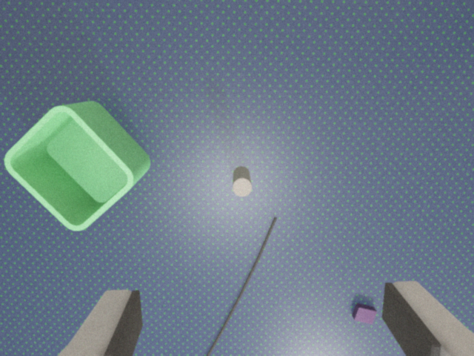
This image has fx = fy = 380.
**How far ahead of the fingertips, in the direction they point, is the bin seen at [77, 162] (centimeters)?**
35.9 cm

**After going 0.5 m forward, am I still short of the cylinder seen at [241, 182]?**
No

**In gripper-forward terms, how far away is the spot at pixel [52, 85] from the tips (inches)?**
14.3 in

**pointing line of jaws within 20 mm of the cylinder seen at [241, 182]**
No

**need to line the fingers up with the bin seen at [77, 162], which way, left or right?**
Left

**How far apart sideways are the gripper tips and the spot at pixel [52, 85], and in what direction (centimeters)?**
Left: 22.1 cm

